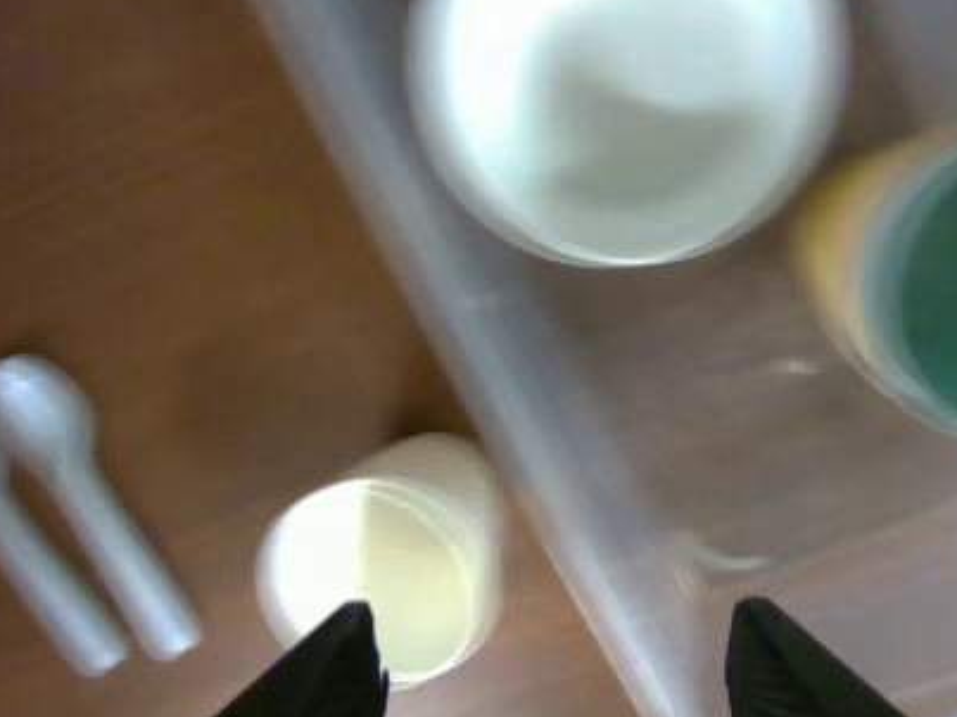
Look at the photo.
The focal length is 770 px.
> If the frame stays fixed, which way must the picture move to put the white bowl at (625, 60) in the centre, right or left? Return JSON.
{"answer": "left"}
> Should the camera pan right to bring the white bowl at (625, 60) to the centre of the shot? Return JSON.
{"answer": "yes"}
